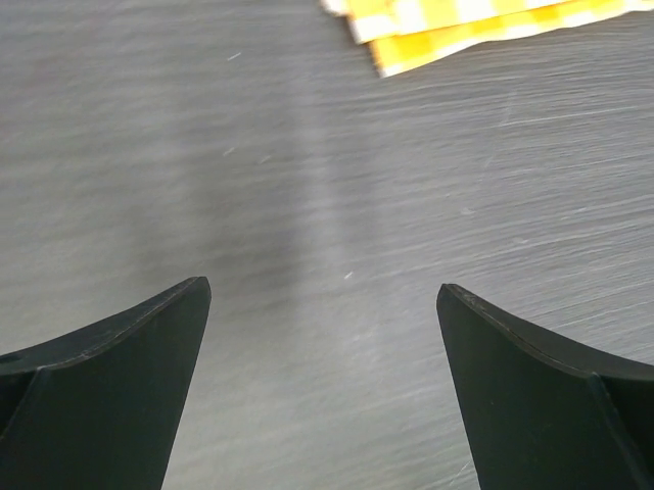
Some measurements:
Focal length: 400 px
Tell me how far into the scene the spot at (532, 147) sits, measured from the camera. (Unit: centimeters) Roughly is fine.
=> 29
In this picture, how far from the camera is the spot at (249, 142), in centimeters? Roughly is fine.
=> 25
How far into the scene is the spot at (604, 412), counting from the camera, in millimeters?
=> 61
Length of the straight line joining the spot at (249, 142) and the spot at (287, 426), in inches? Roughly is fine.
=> 7
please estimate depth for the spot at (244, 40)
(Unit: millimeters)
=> 243
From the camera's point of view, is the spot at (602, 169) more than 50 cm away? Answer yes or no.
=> no
